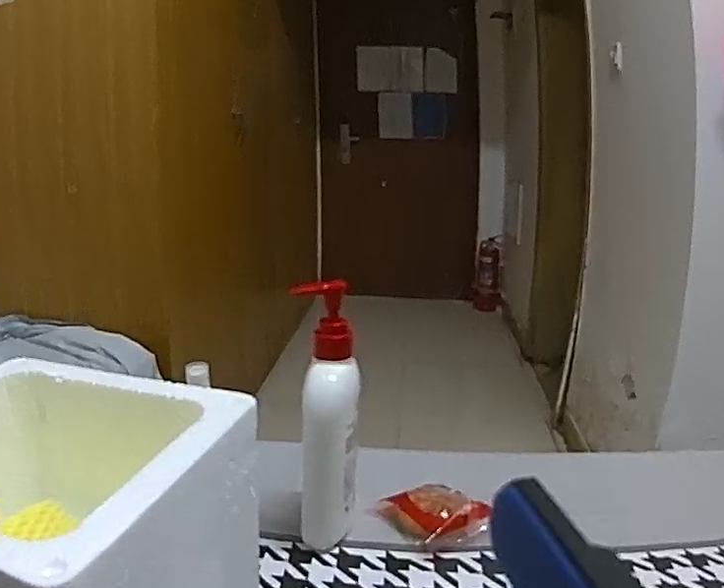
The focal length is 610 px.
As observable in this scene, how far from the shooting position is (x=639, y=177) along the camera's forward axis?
1.55m

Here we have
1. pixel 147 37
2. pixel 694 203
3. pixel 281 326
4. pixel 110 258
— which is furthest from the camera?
pixel 281 326

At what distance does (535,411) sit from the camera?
240.6 centimetres

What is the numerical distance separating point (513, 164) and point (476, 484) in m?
3.15

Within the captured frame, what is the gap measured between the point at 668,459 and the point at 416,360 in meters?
2.38

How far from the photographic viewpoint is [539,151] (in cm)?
273.8

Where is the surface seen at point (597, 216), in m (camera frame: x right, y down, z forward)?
(0.809, -0.258, 1.932)

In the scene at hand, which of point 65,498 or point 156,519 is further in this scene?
point 65,498

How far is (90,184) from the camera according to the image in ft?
4.65

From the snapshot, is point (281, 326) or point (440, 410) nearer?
point (440, 410)

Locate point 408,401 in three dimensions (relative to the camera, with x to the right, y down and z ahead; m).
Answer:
(0.202, 0.445, 2.493)

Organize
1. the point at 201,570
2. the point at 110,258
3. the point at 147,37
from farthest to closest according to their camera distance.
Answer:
1. the point at 110,258
2. the point at 147,37
3. the point at 201,570

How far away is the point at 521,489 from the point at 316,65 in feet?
12.90

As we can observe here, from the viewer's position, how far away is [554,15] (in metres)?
2.49

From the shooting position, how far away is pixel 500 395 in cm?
256.6

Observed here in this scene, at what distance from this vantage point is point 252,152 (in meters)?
2.29

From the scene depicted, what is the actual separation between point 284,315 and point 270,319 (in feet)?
1.08

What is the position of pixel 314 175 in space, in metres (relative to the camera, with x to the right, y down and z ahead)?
(-0.290, -0.748, 3.766)

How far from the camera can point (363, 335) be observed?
3.27 m

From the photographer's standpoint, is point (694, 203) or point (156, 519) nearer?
point (156, 519)

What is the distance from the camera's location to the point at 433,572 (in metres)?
0.41

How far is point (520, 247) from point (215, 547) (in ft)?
10.09

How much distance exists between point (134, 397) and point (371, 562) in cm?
22.1
